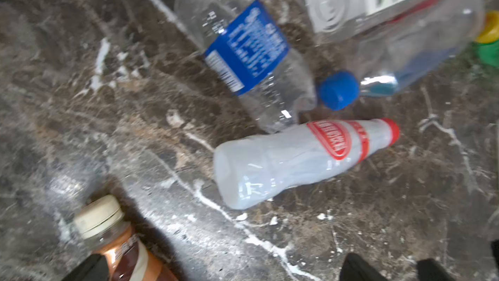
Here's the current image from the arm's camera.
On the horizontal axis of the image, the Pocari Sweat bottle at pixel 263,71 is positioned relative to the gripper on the right.
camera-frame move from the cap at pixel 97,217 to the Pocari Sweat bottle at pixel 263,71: 12.3 centimeters to the right, 10.0 centimeters up and 1.3 centimeters back
